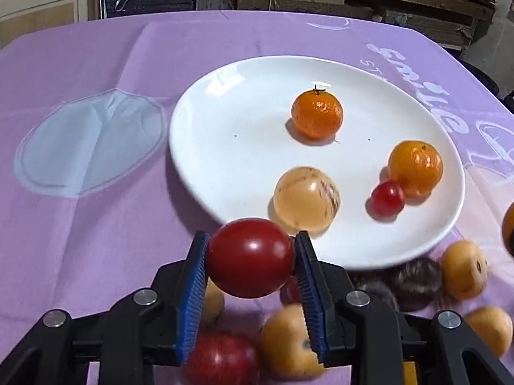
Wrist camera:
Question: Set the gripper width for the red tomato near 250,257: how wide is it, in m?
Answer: about 0.031 m

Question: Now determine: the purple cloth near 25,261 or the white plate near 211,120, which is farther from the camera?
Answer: the white plate

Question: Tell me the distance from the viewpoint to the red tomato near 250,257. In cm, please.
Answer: about 10.0 cm

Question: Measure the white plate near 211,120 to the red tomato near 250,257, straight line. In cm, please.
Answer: about 19.9 cm

